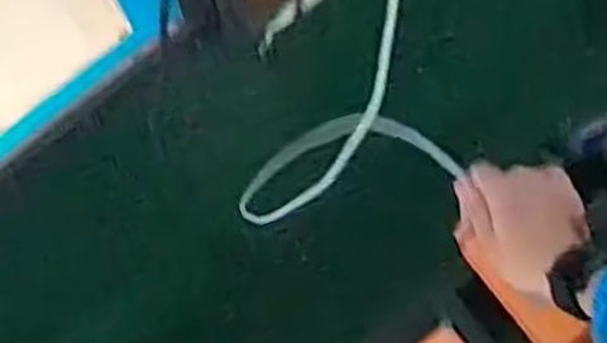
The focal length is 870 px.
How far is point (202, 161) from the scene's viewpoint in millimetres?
699

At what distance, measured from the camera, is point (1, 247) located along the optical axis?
0.686 metres

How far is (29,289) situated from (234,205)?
172 mm

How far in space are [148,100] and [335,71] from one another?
0.491 ft

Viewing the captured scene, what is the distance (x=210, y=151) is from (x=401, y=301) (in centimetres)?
19.4

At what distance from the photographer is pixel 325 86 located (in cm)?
68.8

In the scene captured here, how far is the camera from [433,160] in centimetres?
70.4

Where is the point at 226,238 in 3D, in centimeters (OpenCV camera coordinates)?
(-6.1, 5.4, 70.4)

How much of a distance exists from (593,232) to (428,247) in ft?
0.428

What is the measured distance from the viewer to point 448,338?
2.241ft

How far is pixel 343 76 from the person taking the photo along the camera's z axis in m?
0.687

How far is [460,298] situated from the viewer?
0.689m

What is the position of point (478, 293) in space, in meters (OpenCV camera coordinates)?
(0.140, 0.097, 0.687)

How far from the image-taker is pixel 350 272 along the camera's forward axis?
2.301 feet

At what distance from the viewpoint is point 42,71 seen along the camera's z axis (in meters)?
0.398

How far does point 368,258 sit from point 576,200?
170mm

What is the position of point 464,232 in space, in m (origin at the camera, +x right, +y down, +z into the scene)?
(0.128, 0.048, 0.688)
